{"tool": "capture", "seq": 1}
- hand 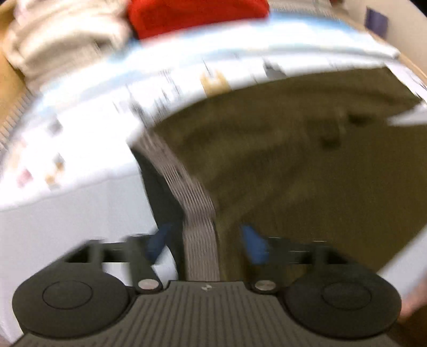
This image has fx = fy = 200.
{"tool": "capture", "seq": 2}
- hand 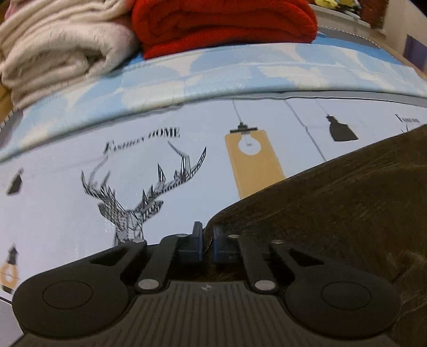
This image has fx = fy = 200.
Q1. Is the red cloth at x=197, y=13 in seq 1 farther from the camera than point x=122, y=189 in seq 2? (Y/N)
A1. Y.

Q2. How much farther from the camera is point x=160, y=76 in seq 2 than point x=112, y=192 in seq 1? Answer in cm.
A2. 12.7cm.

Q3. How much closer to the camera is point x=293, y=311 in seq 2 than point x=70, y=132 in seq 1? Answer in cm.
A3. 35.2cm.

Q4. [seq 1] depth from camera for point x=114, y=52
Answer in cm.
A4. Roughly 61.6cm.

